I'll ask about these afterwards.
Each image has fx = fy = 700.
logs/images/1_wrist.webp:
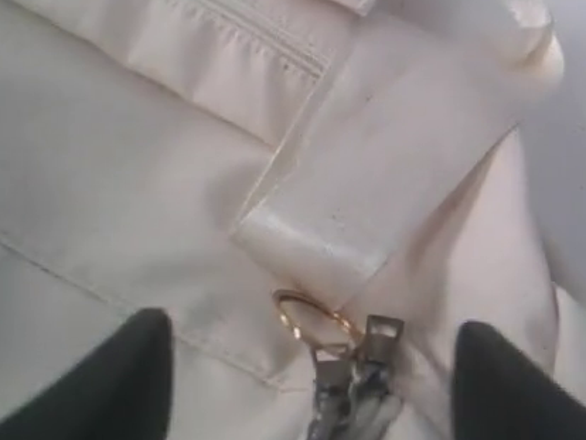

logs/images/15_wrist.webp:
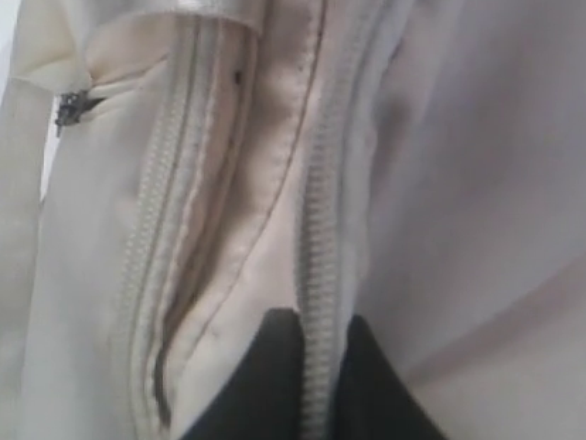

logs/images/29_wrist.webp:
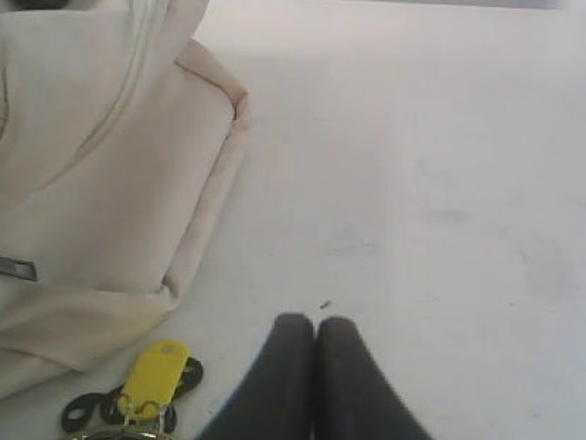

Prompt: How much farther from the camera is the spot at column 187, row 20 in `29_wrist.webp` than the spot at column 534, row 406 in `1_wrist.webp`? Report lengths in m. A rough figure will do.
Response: 0.20 m

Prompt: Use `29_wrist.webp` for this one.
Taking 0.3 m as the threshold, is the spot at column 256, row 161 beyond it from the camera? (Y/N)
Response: Y

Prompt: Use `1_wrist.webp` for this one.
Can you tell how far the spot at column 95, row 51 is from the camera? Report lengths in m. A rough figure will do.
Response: about 0.26 m

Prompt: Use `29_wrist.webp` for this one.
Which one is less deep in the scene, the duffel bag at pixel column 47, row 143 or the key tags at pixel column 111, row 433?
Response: the duffel bag

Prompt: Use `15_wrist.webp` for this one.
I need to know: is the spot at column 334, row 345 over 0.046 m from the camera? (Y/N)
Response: Y

